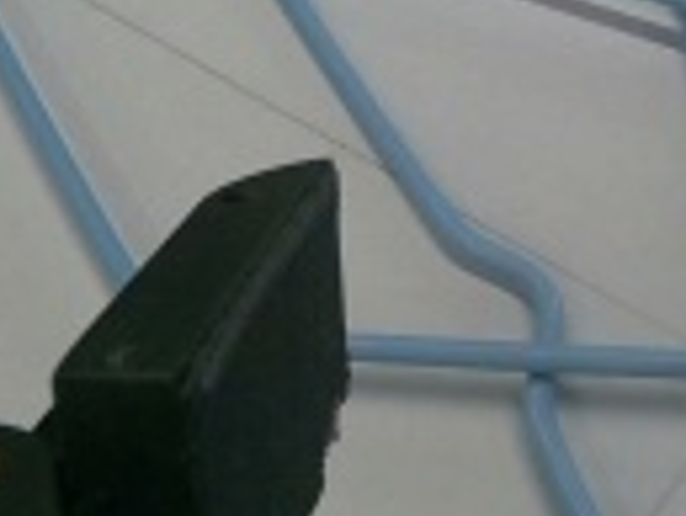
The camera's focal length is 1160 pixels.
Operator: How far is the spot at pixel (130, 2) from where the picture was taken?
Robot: about 26.3 cm
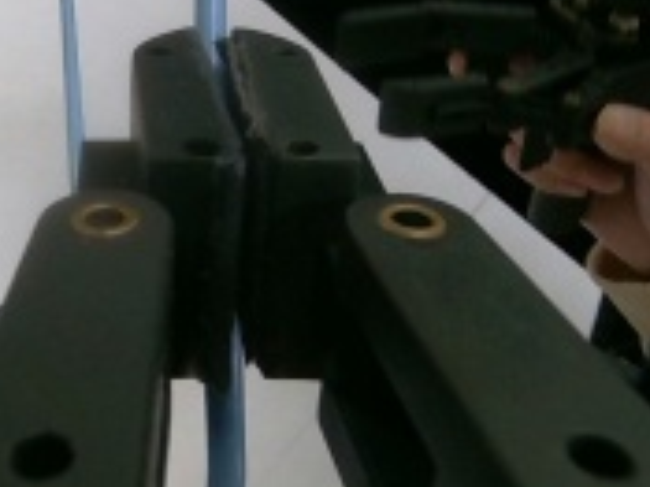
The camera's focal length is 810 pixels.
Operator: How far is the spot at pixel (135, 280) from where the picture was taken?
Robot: about 6.9 cm
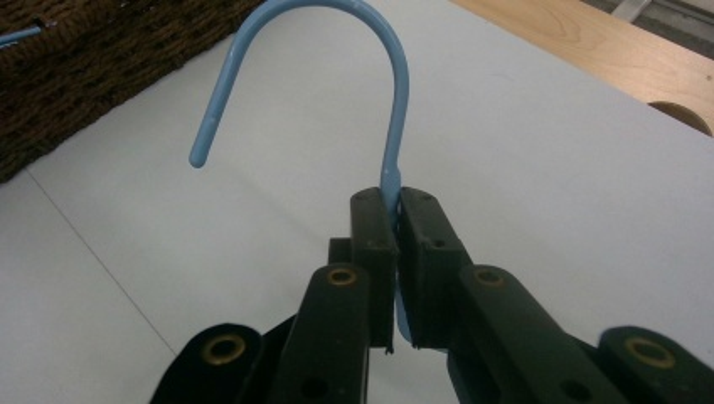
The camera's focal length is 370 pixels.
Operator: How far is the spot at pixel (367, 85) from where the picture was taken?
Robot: about 24.8 cm
